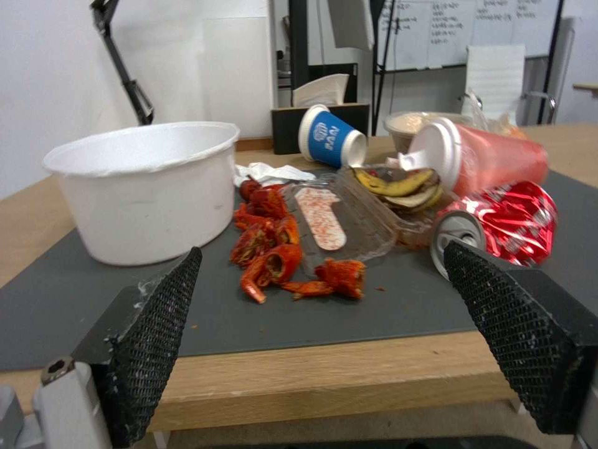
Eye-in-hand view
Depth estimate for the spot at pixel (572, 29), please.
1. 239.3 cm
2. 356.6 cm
1. 239.3 cm
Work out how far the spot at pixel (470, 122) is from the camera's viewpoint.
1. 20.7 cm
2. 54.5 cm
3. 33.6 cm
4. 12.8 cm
2. 54.5 cm
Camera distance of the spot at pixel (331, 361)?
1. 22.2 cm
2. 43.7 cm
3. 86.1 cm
1. 22.2 cm
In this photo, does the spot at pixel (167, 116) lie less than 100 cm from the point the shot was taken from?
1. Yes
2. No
1. Yes
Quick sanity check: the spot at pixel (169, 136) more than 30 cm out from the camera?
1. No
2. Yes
2. Yes
